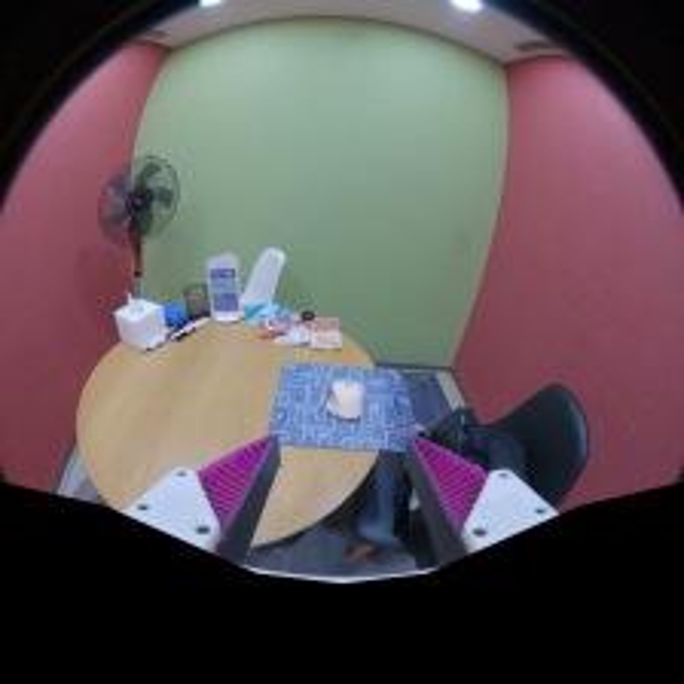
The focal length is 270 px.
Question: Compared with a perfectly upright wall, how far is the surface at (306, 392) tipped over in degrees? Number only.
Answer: 89

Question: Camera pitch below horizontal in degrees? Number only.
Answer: 31

